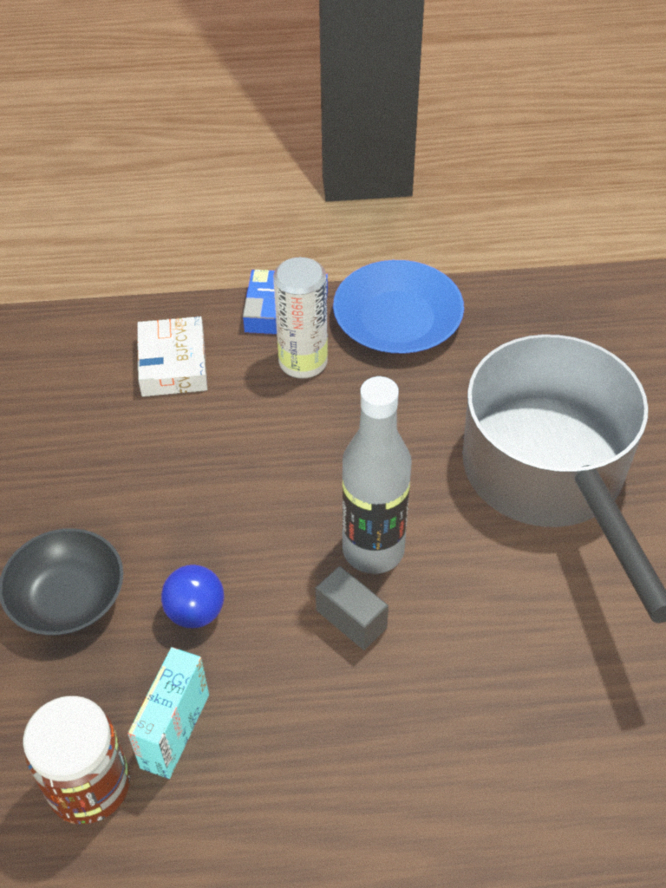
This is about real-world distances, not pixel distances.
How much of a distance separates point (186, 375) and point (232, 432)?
0.08 meters

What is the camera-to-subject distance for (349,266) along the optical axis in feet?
7.84

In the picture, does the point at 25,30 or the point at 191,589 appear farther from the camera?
the point at 25,30

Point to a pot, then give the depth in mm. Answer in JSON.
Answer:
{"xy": [559, 427], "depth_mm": 1183}

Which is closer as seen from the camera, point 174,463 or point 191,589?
point 191,589

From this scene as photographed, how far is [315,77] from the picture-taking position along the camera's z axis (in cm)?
280.4

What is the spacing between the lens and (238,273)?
7.808 ft

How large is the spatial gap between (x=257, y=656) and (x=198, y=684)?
0.08m

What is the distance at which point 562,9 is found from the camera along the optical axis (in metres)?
2.98

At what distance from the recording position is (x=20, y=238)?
8.046ft

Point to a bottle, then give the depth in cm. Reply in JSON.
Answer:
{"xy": [375, 483], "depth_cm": 97.0}

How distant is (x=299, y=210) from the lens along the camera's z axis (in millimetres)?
2501

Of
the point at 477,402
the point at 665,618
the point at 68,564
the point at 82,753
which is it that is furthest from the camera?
the point at 477,402

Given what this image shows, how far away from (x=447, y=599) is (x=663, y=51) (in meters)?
2.24

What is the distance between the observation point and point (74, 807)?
901mm

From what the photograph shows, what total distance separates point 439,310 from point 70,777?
0.66m

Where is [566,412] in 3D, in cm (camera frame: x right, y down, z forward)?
(24.5, -3.3, 119.6)

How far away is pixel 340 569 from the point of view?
3.386ft

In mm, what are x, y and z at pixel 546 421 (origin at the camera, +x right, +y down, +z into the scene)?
(223, -23, 1188)
